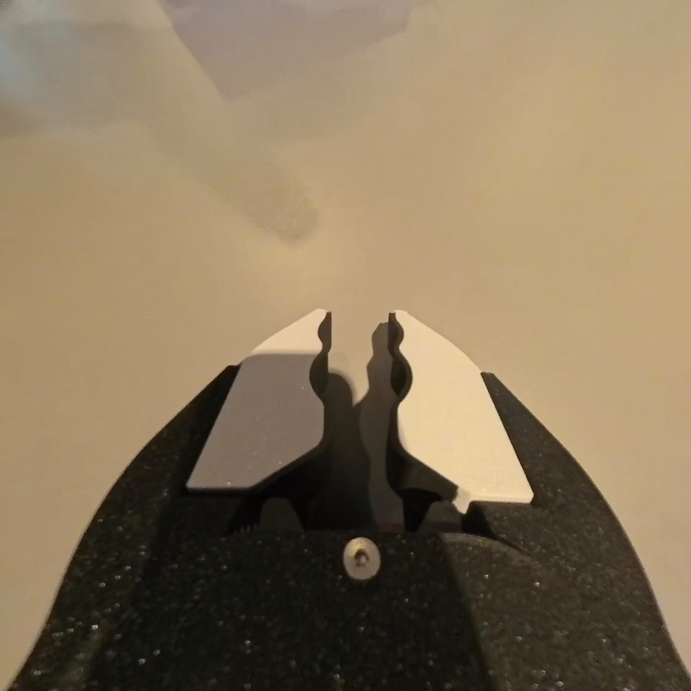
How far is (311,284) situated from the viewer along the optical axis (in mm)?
173

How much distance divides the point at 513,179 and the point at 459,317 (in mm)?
98

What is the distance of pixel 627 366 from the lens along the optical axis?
148mm

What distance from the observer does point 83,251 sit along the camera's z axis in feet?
0.62

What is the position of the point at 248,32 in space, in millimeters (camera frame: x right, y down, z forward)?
(-74, -238, 239)

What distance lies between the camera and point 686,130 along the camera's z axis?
0.18 meters

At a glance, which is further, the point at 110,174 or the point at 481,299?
the point at 110,174

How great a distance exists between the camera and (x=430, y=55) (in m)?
0.22

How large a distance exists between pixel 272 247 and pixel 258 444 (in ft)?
0.45

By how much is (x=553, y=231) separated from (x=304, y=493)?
0.19 m

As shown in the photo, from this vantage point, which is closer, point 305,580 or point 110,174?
point 305,580

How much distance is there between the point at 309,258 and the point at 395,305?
0.179ft

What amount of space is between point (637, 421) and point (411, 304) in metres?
0.12

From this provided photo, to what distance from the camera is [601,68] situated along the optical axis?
0.673 ft

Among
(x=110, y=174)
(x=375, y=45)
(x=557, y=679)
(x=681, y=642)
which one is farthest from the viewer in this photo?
(x=375, y=45)

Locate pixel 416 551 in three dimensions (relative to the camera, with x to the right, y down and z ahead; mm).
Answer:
(11, 31, 50)

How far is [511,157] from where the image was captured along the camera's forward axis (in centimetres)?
18.9

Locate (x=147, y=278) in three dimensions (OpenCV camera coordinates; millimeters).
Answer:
(-109, -37, 180)

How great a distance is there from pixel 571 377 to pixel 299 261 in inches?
5.88

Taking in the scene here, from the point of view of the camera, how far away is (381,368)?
15.7cm

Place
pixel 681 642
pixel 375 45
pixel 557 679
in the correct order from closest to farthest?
pixel 557 679
pixel 681 642
pixel 375 45

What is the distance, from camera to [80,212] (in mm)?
197

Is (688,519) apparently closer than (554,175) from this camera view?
Yes
